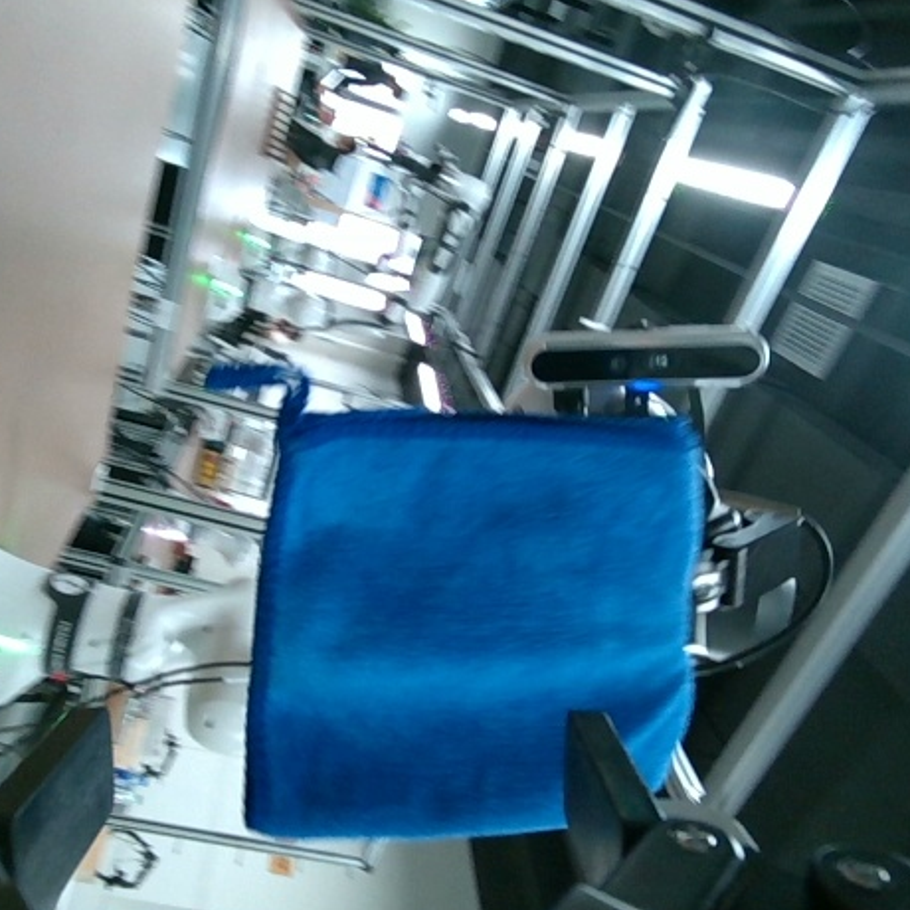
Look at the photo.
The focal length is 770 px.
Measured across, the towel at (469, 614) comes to 0.111 m.
